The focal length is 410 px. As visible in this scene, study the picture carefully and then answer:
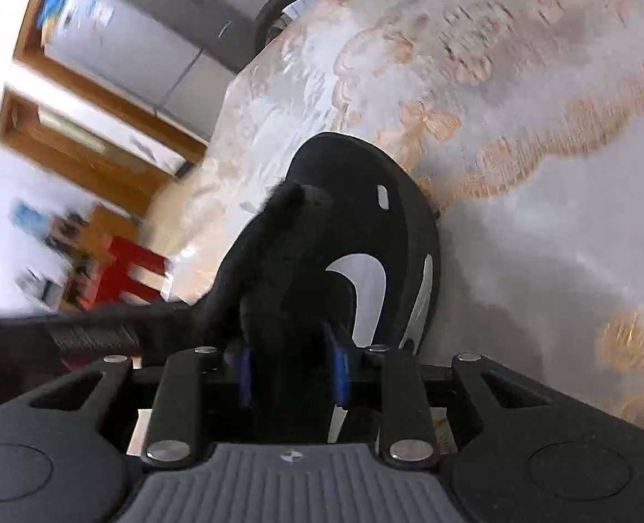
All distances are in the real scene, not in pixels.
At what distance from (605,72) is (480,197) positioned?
0.112 meters

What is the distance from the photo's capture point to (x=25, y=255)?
3.191m

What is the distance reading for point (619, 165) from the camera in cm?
16.4

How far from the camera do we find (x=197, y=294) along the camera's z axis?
1.517 feet

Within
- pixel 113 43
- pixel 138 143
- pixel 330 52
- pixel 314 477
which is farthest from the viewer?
pixel 138 143

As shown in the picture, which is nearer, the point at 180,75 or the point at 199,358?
the point at 199,358

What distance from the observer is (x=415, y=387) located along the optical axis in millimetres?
80

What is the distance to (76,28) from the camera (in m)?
1.586

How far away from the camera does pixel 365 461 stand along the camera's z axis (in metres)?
0.057

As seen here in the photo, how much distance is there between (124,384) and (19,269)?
411.2cm

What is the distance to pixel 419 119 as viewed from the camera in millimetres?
293

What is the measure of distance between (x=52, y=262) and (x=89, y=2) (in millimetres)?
2695

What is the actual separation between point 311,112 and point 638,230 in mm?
357

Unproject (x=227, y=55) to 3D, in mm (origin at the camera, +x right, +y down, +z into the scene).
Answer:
(-462, -1027, 1857)

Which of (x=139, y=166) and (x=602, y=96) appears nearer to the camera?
(x=602, y=96)

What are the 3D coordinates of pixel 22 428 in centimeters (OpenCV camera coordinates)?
(-4.9, 2.9, 5.2)

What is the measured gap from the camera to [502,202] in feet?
0.705

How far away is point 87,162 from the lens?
355.4 cm

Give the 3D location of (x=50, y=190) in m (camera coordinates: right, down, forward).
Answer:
(-2.679, -0.671, 3.447)

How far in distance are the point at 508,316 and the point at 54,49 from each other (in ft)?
7.883

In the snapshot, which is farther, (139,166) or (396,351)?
(139,166)

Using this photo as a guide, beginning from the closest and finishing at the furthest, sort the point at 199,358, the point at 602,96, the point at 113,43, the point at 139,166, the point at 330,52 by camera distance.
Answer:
the point at 199,358, the point at 602,96, the point at 330,52, the point at 113,43, the point at 139,166

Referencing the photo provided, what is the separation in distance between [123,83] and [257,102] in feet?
6.022
